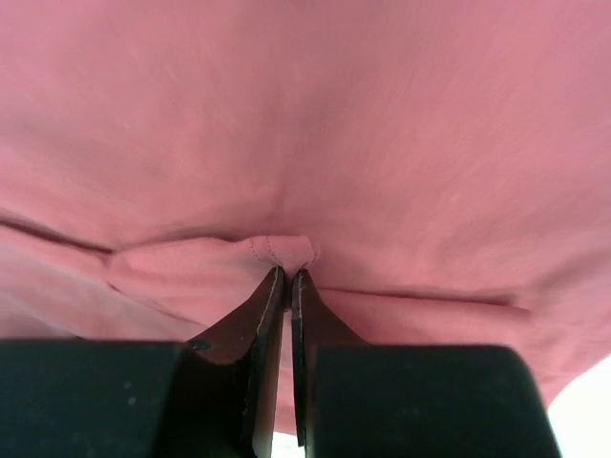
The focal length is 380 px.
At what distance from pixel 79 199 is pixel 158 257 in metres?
0.044

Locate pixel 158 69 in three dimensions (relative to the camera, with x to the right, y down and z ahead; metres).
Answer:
(-0.054, -0.061, 0.136)

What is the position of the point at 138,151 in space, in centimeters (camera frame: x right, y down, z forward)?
(-7.0, -3.5, 15.5)

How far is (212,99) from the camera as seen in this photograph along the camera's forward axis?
14.0cm

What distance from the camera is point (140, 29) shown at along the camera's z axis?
12.9 centimetres

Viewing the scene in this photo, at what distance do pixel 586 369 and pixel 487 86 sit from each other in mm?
163

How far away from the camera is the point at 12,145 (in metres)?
0.161

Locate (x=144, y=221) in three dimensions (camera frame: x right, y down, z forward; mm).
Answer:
(-76, -6, 175)

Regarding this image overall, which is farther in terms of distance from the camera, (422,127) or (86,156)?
(86,156)

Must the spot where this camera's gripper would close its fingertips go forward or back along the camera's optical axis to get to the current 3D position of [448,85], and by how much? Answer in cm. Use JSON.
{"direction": "back", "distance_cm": 2.2}

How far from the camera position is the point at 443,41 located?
0.396 ft

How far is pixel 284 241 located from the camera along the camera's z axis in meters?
0.166

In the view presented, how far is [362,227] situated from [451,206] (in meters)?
0.038

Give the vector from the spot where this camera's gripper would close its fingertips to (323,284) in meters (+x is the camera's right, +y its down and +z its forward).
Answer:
(0.015, 0.008, 0.034)

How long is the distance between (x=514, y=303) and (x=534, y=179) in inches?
2.60

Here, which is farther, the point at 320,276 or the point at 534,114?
the point at 320,276

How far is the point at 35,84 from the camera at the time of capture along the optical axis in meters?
0.144

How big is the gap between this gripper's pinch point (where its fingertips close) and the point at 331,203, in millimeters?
36

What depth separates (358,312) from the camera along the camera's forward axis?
185mm

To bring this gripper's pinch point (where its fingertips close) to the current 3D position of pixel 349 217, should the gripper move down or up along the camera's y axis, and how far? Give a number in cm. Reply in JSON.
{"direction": "up", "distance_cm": 2.4}

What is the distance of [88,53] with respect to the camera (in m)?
0.135

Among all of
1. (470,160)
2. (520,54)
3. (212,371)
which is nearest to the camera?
(212,371)

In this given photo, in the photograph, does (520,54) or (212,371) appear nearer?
(212,371)

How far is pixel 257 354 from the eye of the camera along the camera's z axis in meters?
0.066

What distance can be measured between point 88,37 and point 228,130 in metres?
0.058

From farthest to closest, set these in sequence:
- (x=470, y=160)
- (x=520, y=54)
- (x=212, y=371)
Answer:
(x=470, y=160)
(x=520, y=54)
(x=212, y=371)

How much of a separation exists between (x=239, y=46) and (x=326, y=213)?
0.238 ft
